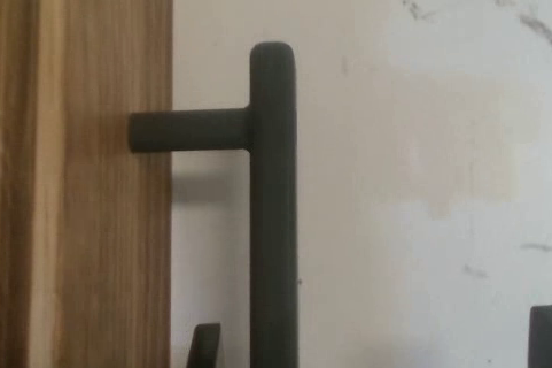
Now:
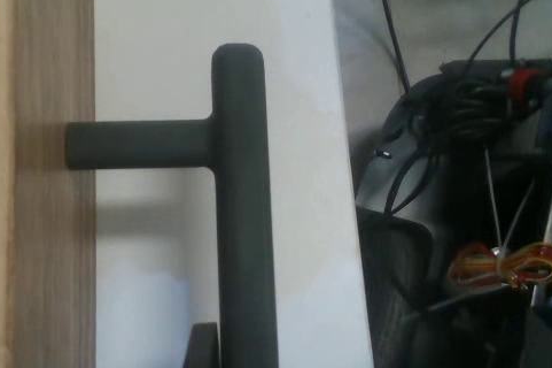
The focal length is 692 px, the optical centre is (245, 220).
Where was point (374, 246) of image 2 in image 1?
out of view
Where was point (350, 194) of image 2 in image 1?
out of view
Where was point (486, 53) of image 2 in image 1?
out of view
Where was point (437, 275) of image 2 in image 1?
out of view
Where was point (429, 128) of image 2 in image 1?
out of view
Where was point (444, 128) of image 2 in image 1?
out of view
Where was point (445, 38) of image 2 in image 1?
out of view
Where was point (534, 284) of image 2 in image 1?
out of view
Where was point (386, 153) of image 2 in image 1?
out of view
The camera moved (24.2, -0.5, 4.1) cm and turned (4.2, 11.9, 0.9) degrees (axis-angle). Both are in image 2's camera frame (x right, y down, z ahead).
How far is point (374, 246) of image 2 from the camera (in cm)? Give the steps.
In image 1: out of view, so can't triangulate
Estimated depth: about 64.8 cm
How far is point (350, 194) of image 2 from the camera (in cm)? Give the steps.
In image 1: out of view, so can't triangulate
Estimated depth: about 26.2 cm
